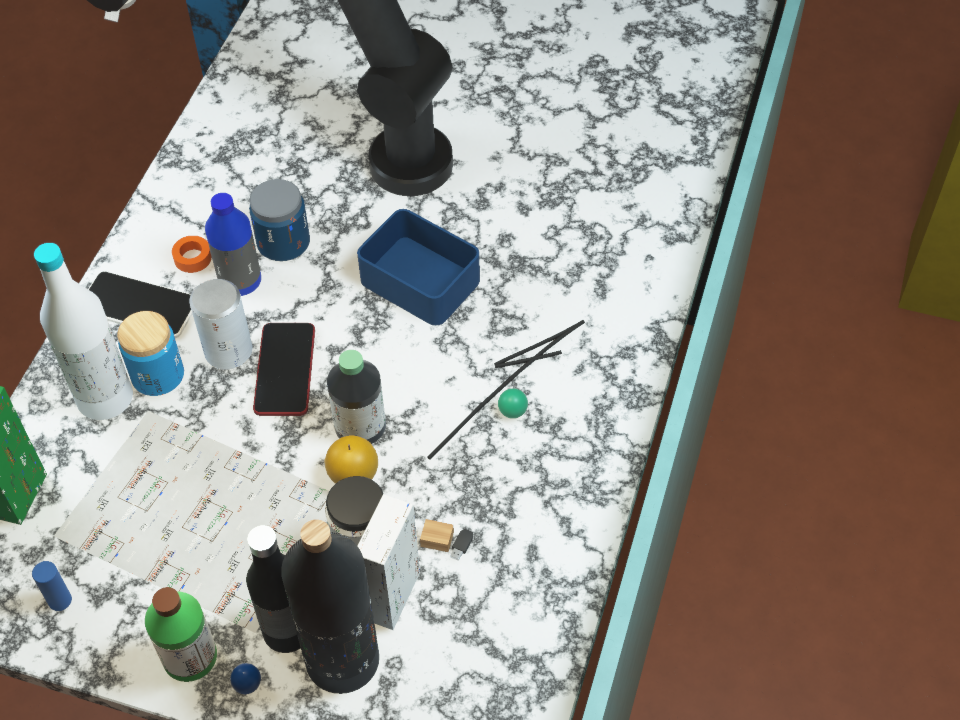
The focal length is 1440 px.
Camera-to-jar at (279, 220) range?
Approx. 1.99 m.

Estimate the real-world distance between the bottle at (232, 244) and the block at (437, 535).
Approx. 0.49 m.

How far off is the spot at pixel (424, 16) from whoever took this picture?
Approx. 2.37 m.

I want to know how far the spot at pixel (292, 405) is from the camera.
Approx. 1.91 m.

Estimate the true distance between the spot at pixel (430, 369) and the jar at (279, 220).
Approx. 0.30 m.

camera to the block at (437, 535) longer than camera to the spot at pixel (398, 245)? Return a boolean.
False

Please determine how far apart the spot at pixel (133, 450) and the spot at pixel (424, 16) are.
Approx. 0.91 m.

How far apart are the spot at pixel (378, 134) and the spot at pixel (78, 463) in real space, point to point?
Approx. 0.67 m.

